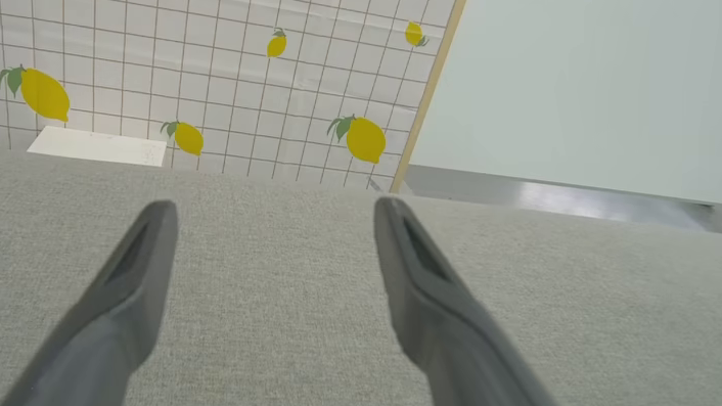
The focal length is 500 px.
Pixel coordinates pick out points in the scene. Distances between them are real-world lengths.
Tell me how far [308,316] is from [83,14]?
26.38 inches

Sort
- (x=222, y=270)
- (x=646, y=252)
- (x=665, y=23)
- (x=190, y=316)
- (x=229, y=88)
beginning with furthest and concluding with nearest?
1. (x=665, y=23)
2. (x=229, y=88)
3. (x=646, y=252)
4. (x=222, y=270)
5. (x=190, y=316)

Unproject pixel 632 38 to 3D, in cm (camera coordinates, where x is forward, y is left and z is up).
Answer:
(114.4, -54.8, 34.1)

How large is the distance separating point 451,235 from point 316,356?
0.18 meters

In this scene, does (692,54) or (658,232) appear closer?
(658,232)

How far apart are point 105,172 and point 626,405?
0.36 m

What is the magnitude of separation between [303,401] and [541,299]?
195mm

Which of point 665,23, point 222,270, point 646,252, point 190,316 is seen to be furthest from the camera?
point 665,23

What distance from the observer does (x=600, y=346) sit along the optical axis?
343mm

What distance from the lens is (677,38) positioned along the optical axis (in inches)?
46.05

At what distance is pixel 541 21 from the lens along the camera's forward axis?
107.3cm

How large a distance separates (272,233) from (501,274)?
0.531ft

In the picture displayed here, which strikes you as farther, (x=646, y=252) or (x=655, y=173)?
(x=655, y=173)

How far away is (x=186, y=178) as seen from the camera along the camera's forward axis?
1.246 ft

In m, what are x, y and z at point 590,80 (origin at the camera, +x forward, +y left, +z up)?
(1.174, -0.477, 0.263)

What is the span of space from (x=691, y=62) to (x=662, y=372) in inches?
43.00

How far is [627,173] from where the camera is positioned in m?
1.34

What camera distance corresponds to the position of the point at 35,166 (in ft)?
1.11

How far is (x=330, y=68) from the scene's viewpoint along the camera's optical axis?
84.4 cm

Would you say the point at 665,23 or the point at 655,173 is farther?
the point at 655,173

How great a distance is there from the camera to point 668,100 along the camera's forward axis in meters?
1.25

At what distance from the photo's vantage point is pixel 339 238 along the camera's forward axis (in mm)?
359

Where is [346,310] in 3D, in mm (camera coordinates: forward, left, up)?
(299, 10, -62)
